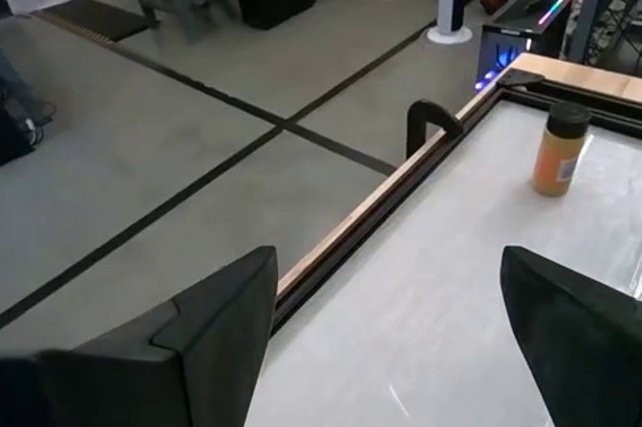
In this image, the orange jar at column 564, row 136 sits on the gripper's right.
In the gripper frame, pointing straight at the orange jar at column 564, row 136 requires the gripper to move down.
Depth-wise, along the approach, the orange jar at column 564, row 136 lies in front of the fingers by 383 mm.
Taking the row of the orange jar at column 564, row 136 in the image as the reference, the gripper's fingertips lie below it.
